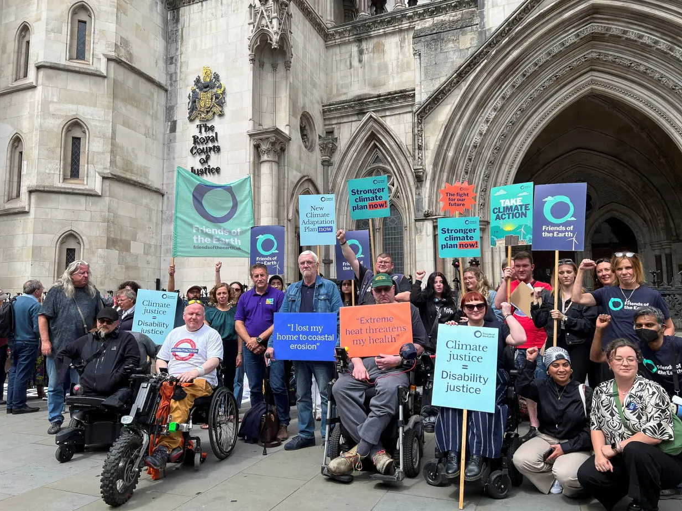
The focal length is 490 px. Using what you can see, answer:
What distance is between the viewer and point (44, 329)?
250 inches

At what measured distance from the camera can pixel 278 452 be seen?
5.23m

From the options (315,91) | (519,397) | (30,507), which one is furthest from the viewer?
(315,91)

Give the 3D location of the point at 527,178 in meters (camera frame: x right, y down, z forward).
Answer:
(6.89, -2.85, 18.00)

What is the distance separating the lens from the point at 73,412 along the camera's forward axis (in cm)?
504

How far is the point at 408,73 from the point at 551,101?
4.54 meters

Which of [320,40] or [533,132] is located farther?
[320,40]

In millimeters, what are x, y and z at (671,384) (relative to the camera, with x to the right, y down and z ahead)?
(2806, 1097, 4131)

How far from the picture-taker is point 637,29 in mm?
12512

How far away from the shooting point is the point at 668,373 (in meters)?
4.13

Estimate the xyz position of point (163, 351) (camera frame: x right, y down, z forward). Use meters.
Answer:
(-1.87, 1.01, 5.12)

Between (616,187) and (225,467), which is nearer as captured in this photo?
(225,467)

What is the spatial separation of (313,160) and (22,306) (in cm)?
1020

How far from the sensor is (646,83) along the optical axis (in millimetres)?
12809

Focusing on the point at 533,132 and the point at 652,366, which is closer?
the point at 652,366

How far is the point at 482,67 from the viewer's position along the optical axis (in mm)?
13377

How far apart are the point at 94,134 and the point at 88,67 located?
5.95 ft

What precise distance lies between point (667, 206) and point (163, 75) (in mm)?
17052

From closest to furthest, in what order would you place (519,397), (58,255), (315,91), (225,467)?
(225,467) → (519,397) → (58,255) → (315,91)

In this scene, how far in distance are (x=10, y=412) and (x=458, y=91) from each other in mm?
12584

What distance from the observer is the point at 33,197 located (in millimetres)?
12464

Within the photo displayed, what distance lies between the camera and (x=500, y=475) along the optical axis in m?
3.94

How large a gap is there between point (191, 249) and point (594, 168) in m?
15.3
